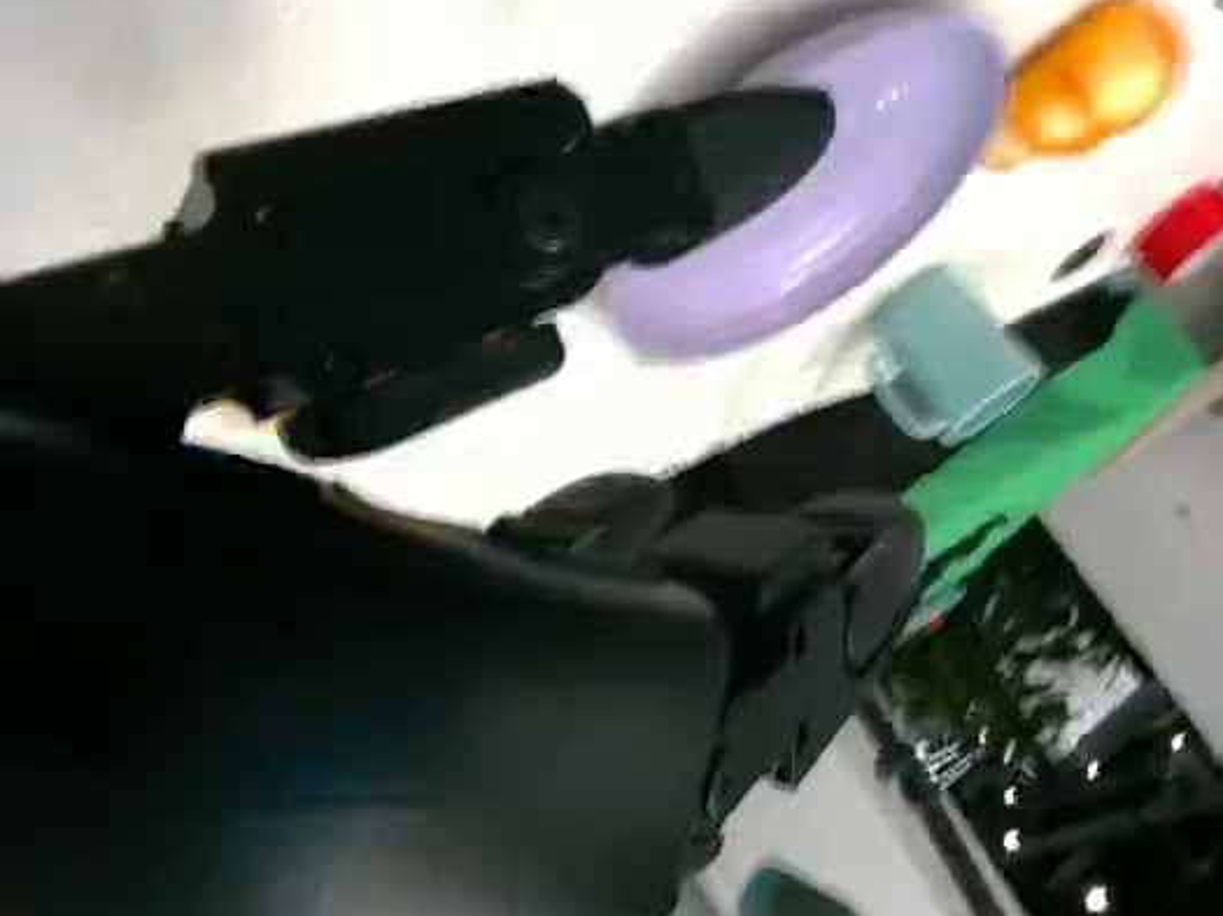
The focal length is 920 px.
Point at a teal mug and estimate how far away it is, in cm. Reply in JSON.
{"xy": [946, 369], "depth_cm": 58.7}
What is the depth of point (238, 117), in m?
0.23
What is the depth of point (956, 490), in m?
1.05
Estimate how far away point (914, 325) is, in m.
0.60
